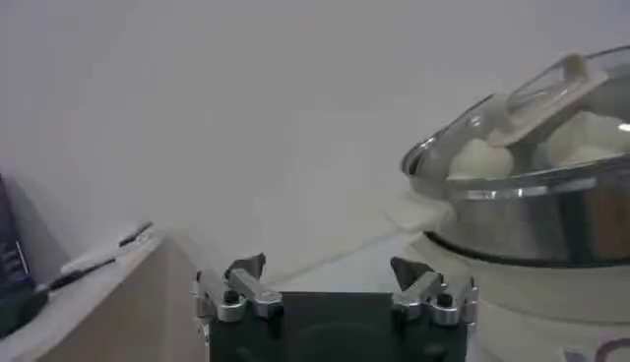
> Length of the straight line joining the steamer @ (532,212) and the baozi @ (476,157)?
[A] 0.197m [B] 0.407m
A
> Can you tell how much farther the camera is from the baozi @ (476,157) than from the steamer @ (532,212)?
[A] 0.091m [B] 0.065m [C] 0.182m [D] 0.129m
C
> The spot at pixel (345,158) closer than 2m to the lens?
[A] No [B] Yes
B
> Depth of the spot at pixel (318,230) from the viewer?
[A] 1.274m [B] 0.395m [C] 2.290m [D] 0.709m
D
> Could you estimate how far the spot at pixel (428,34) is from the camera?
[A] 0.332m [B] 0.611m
B
